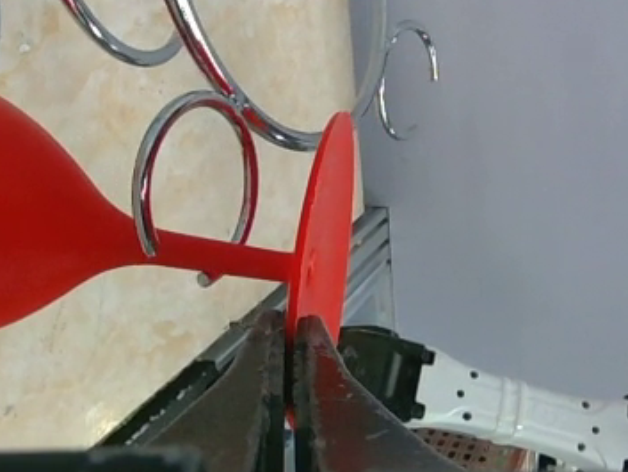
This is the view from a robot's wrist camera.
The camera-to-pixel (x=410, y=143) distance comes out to 85.9 cm.
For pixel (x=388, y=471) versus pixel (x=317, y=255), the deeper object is pixel (x=317, y=255).
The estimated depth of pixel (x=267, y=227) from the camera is 65.2 cm.
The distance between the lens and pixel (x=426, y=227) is 89.2 cm.
